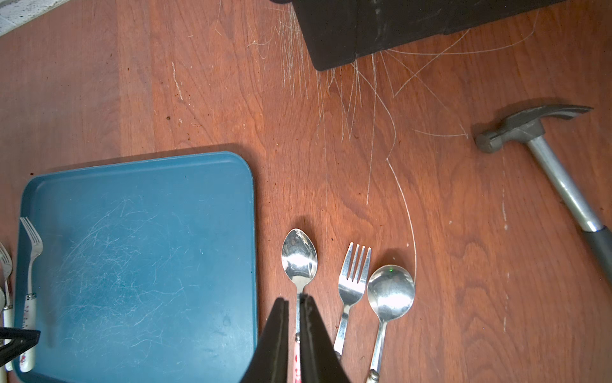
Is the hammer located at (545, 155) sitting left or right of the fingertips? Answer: Right.
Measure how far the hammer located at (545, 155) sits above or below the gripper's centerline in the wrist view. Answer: Up by 3.8 cm.
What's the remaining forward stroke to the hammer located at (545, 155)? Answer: About 9.0 cm.
